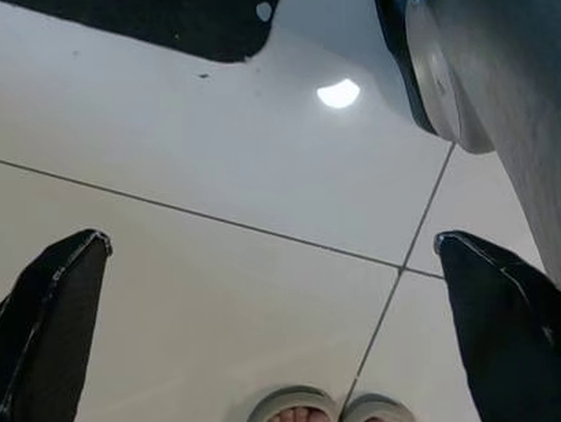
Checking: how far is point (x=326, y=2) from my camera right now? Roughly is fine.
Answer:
about 0.56 m
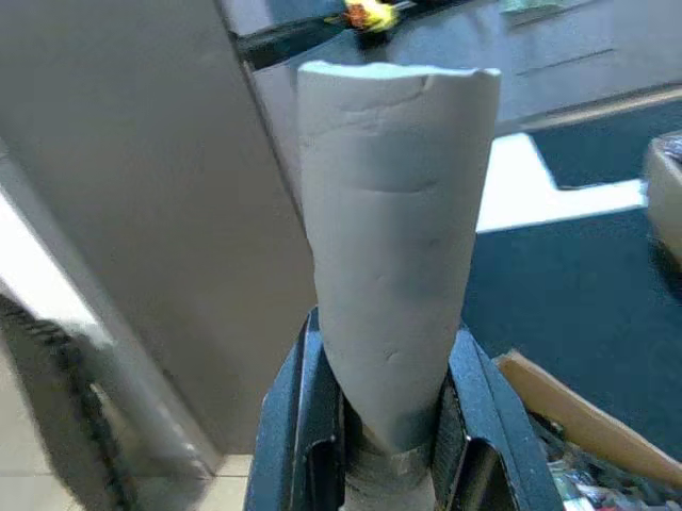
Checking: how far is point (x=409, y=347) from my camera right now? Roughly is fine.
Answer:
about 0.06 m
